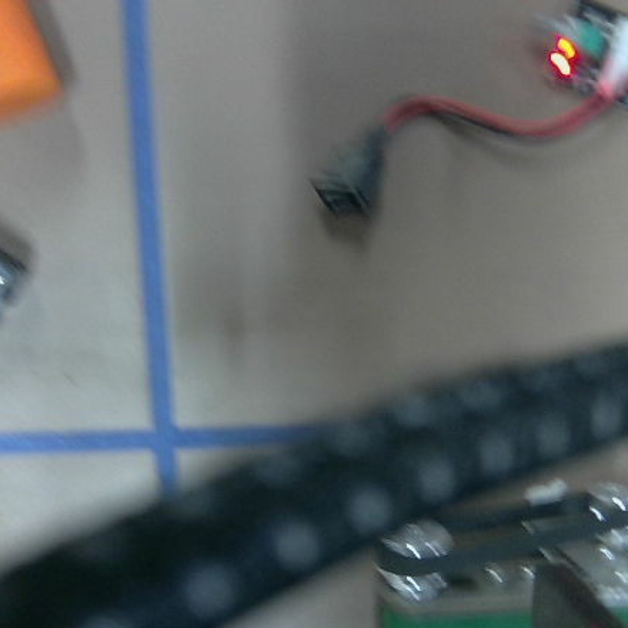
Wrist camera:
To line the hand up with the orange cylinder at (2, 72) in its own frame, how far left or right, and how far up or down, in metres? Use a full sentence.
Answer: In gripper coordinates, pointing the fingers straight at the orange cylinder at (2, 72) calls for a shift of 0.123 metres left and 0.155 metres up.
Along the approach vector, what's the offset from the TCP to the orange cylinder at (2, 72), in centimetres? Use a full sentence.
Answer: For the fingertips to be even with the orange cylinder at (2, 72), the arm must advance 12.3 centimetres.
